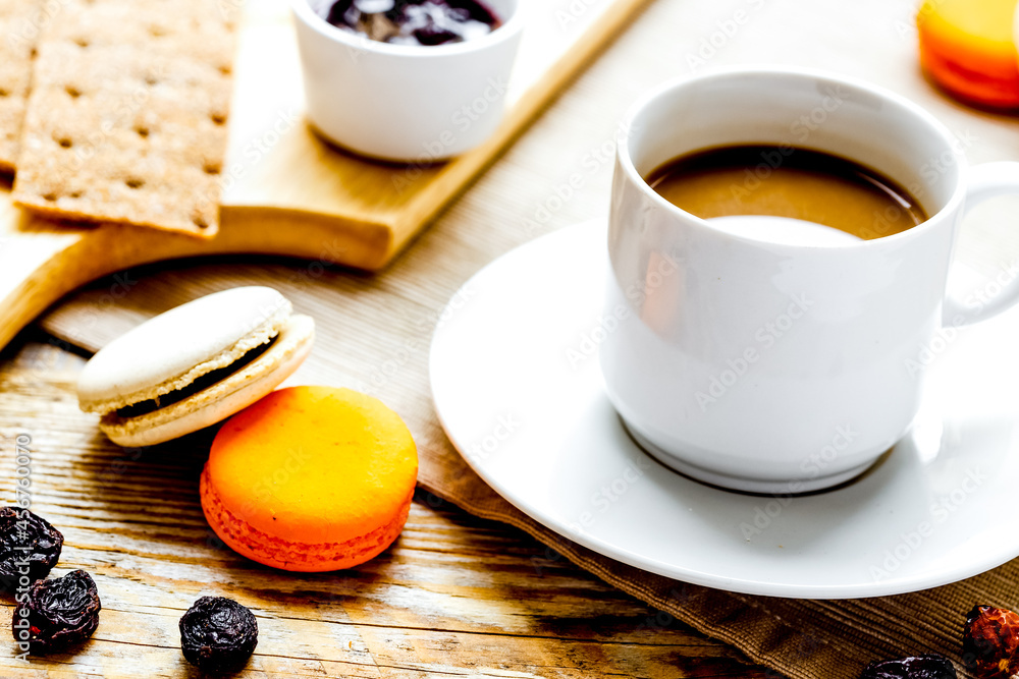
- width of the orange macaron at [311, 478]: 43 mm.
- length of the coffee in cup at [789, 189]: 57 mm.
- the white macaron at [194, 364] real-world length: 49 mm.
- the dried dark raisin at [58, 613] measured width: 18 mm.
